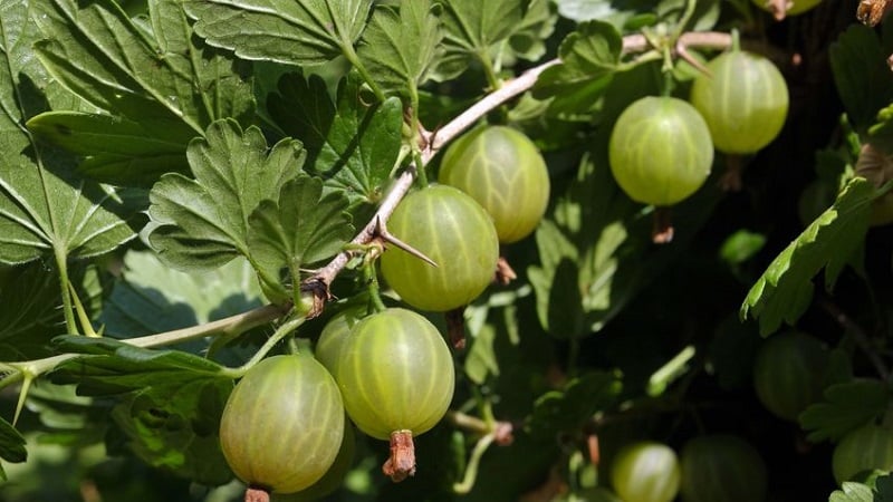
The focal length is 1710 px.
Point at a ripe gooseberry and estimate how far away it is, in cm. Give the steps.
Position in the image: (396, 382)
Opposite edges: (392, 308), (401, 478)
Apparent size = sqrt((401 - 392)**2 + (478 - 308)**2) = 170 px
Physical size ~ 2.6 cm
Depth = focal length * physical size / apparent size = 1710 * 2.6 / 170 = 26.2 cm
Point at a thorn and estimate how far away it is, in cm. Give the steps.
Position in the image: (399, 242)
Opposite edges: (375, 224), (437, 266)
Apparent size = sqrt((437 - 375)**2 + (266 - 224)**2) = 75 px
Physical size ~ 1.2 cm
Depth = focal length * physical size / apparent size = 1710 * 1.2 / 75 = 27.4 cm
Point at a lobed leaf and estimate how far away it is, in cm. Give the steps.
Position in the image: (810, 259)
Opposite edges: (759, 324), (873, 186)
Apparent size = sqrt((873 - 759)**2 + (324 - 186)**2) = 179 px
Physical size ~ 2.9 cm
Depth = focal length * physical size / apparent size = 1710 * 2.9 / 179 = 27.7 cm
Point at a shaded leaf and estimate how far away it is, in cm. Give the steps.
Position in the image: (125, 366)
Opposite edges: (56, 366), (228, 377)
Apparent size = sqrt((228 - 56)**2 + (377 - 366)**2) = 172 px
Physical size ~ 2.6 cm
Depth = focal length * physical size / apparent size = 1710 * 2.6 / 172 = 25.8 cm
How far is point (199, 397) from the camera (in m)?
0.274
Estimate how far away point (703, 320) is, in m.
0.359
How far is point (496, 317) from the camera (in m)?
0.359
